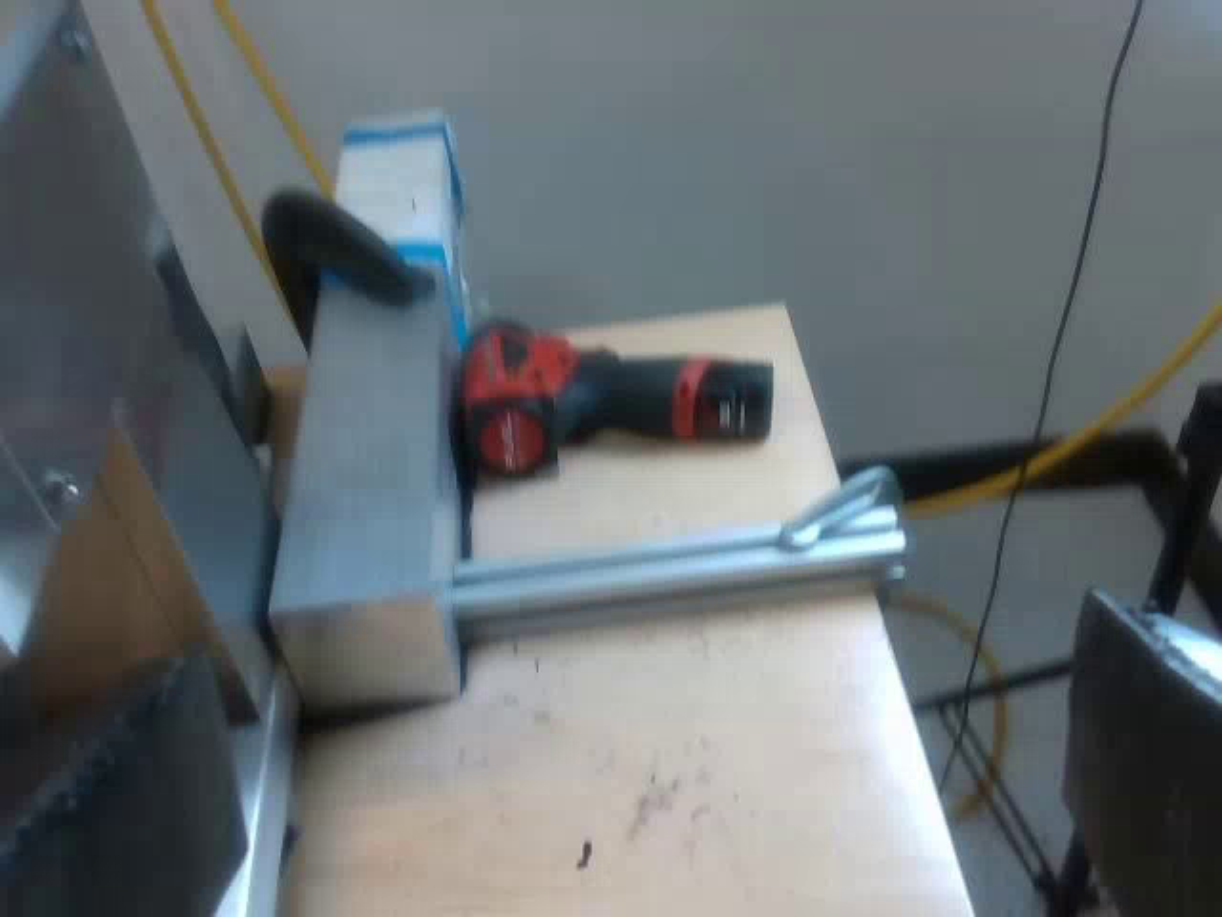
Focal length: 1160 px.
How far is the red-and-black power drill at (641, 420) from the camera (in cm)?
70.1
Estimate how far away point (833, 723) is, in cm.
57.4
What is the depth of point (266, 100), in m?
1.160
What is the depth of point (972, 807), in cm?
141.5
